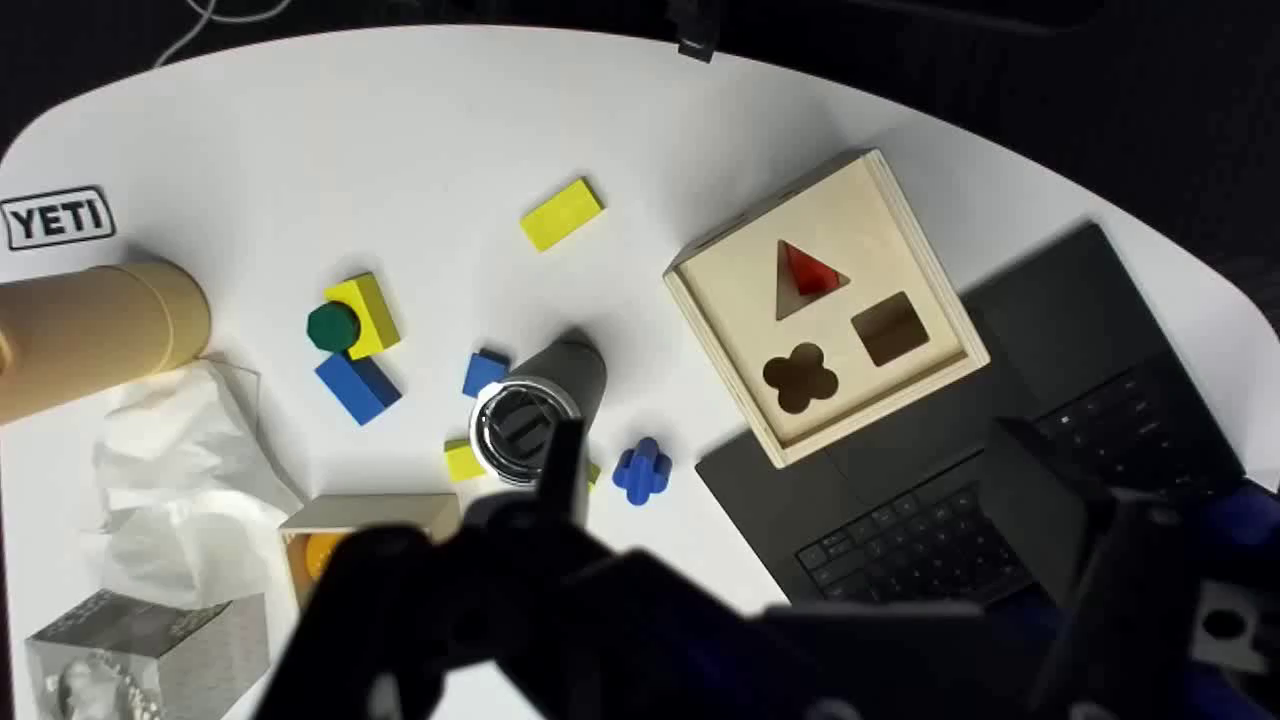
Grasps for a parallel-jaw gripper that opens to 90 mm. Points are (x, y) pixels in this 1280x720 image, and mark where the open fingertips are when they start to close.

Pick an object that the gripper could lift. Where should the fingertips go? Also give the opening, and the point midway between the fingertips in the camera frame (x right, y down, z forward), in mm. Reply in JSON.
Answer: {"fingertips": [[316, 359], [403, 340]], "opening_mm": 80, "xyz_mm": [-236, -11, 605]}

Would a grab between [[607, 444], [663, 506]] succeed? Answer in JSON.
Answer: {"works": true}

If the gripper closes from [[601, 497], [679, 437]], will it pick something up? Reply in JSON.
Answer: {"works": true}

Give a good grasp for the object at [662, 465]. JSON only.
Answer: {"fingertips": [[593, 466], [691, 478]]}

